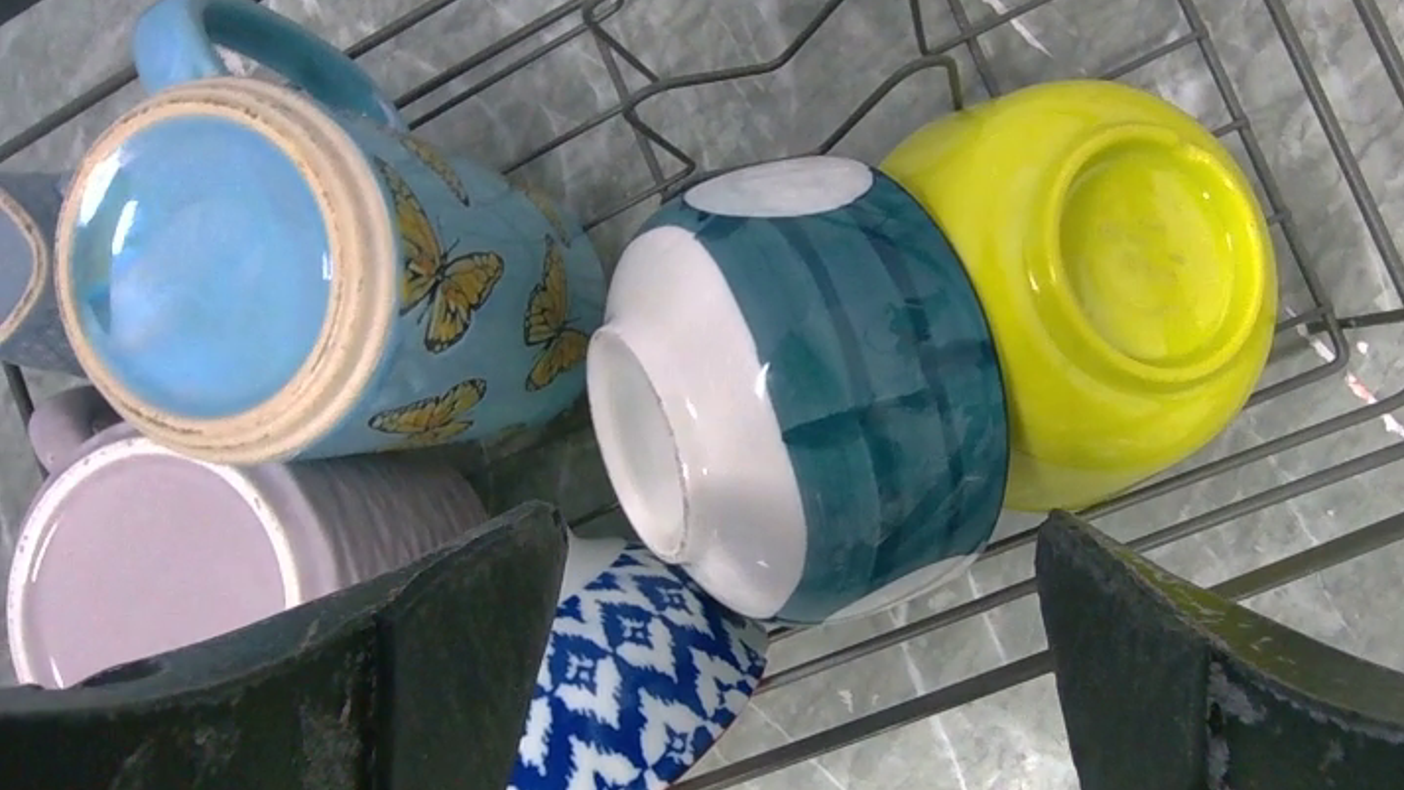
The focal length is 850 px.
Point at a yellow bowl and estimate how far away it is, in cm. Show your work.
Position in the image: (1085, 194)
Opposite edges: (1034, 87), (1173, 464)
Size in the image = √((1173 − 1034)² + (464 − 87)²) = 402 px
Actual size ≈ 9.3 cm
Depth = focal length × actual size ÷ size in the image = 850 × 9.3 ÷ 402 = 19.7 cm
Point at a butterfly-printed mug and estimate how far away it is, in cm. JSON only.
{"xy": [331, 296], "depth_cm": 17.5}
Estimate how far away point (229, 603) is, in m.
0.21
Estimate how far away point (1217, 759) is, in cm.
7.8
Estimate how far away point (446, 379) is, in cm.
20.8
